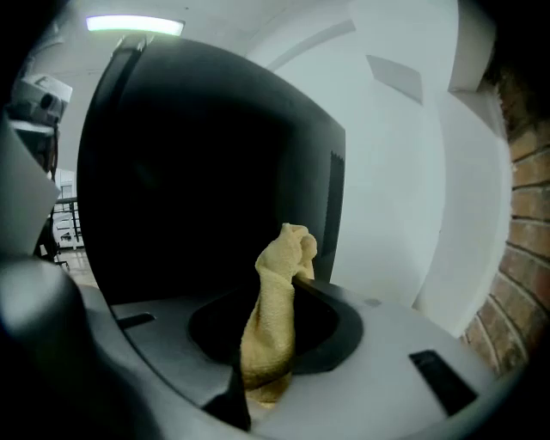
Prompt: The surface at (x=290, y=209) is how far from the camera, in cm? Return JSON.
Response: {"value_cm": 16.2}

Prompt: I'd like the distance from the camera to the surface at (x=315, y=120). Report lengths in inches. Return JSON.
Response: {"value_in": 6.7}

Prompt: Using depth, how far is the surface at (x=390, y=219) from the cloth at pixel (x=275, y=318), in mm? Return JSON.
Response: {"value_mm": 507}

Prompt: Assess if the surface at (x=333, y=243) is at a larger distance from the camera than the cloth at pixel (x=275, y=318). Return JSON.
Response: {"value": true}

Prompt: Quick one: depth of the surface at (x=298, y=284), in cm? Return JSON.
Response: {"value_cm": 8.4}

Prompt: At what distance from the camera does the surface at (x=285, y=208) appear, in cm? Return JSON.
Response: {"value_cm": 15.5}

